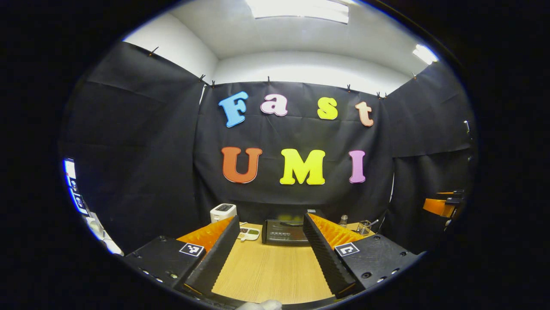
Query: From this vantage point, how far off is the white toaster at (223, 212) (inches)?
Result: Around 26.6in.
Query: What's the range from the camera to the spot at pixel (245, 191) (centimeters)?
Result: Roughly 92.9cm from the viewpoint.
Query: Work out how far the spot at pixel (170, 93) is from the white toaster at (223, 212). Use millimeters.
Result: 964mm or so.
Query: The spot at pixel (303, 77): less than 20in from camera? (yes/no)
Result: No.
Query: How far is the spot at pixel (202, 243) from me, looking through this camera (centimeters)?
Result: About 7.6cm.
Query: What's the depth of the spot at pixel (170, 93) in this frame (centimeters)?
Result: 64.6cm.
